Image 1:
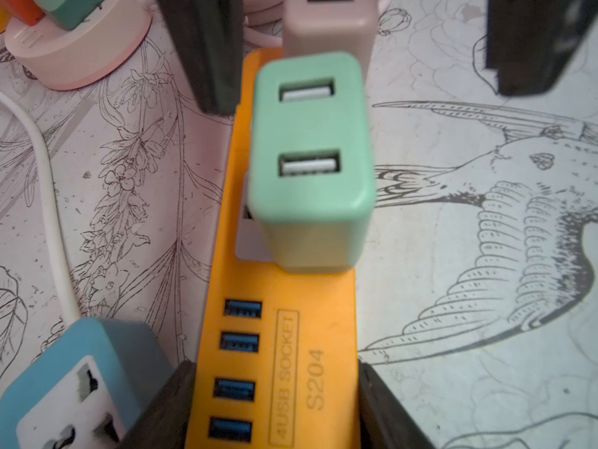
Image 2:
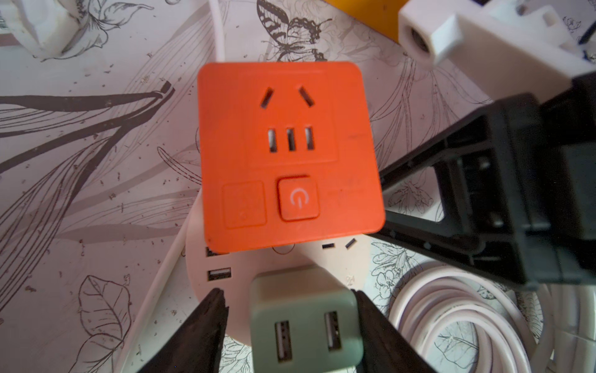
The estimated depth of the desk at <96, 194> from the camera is 135 millimeters.
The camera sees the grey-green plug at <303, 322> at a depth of 72 millimeters.
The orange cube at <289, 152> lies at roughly 74 millimeters from the camera.
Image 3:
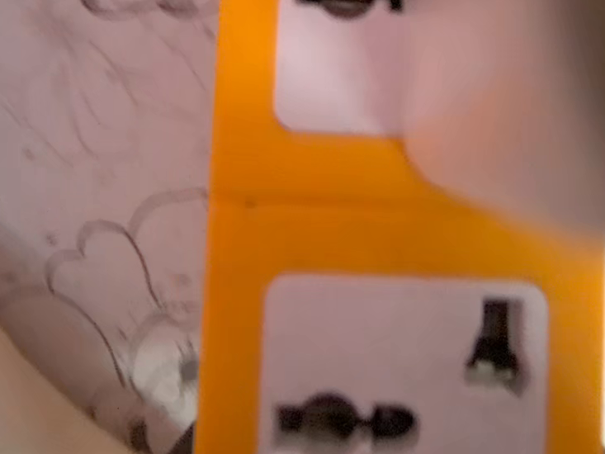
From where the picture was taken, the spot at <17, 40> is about 123 millimeters away.
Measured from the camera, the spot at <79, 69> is 124 millimeters away.
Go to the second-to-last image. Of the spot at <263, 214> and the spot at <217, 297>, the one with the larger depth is the spot at <217, 297>.
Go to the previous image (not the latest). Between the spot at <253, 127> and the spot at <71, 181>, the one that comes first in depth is the spot at <253, 127>.
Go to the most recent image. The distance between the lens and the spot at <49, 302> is 137 millimeters.
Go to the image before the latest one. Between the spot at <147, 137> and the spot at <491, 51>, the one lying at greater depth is the spot at <147, 137>.
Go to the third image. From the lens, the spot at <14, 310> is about 138 millimeters away.
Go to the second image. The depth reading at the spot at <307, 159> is 74 millimeters.
